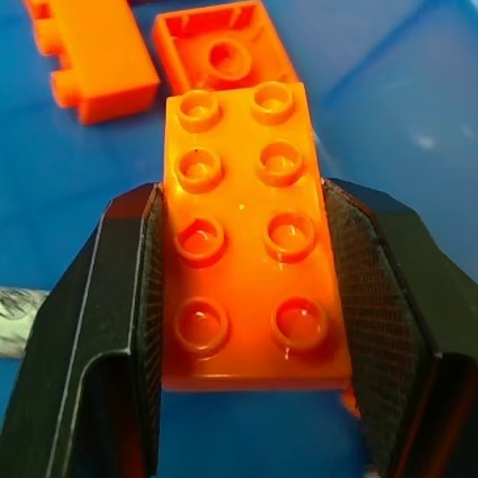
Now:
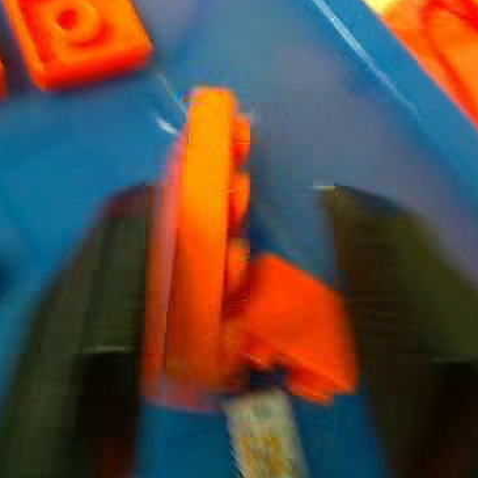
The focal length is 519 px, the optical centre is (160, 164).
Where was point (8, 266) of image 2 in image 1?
hidden
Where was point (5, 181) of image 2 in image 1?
hidden
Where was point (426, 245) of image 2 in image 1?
on the gripper
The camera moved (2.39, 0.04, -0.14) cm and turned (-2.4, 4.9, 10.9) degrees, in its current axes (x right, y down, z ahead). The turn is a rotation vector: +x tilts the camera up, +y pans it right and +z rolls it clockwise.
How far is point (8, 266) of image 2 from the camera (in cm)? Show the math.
In image 1: hidden, so can't triangulate
Estimated depth ≈ 12.0 cm
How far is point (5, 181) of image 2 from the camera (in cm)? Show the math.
In image 1: hidden, so can't triangulate
Estimated depth ≈ 12.8 cm
